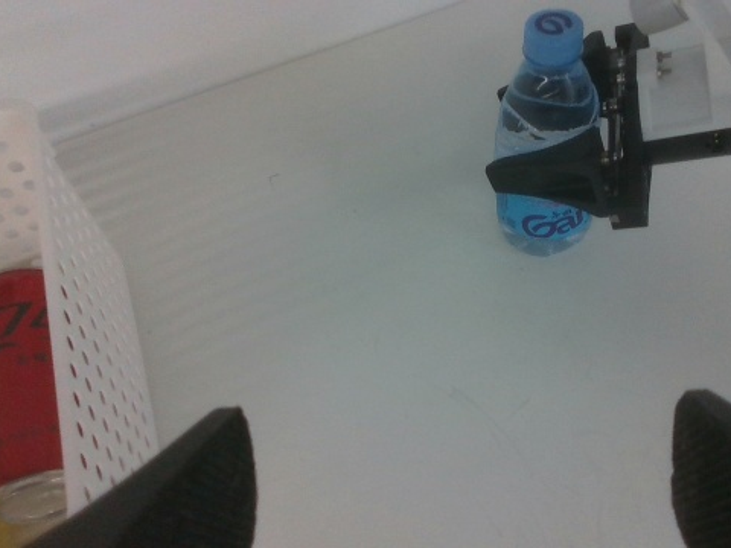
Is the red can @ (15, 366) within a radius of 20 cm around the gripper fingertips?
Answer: no
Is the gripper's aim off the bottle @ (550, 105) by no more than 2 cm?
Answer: no
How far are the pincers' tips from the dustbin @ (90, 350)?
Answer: Right now, the dustbin @ (90, 350) is 27.7 cm from the gripper tips.
